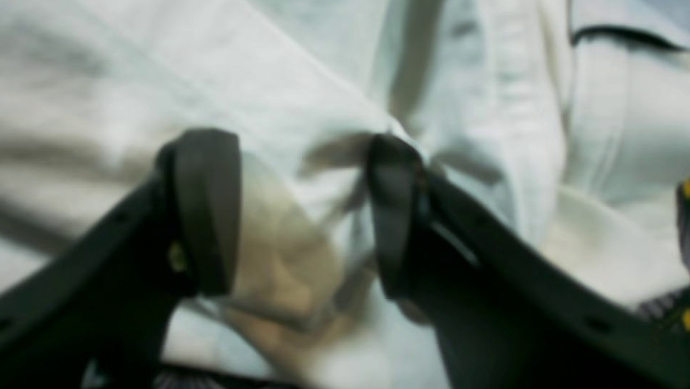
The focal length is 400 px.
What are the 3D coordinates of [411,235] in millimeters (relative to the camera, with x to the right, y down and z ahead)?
(14, 9, 85)

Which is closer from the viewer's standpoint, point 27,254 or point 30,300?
point 30,300

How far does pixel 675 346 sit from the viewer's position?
0.180ft

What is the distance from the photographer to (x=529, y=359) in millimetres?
65

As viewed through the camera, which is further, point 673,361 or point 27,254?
point 27,254

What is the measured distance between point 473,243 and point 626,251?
0.246 feet

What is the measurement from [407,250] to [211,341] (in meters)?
0.06

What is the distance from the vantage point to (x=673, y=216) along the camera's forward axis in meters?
0.12

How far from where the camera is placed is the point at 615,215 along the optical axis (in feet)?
0.40

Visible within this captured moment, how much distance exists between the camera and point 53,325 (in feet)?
0.17

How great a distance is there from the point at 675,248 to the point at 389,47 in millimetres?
101

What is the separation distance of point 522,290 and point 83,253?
73 mm

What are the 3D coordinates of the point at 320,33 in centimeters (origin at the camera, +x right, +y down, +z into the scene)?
(-0.8, -4.9, 11.8)

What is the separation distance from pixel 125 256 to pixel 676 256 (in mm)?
145

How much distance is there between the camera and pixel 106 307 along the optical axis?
2.49 inches

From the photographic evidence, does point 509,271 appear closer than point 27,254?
Yes

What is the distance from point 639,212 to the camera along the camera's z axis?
12.5 centimetres

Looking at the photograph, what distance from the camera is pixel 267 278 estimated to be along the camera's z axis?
0.10 meters

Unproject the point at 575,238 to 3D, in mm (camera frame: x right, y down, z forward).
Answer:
(66, 13, 122)

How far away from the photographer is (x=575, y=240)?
0.401 feet
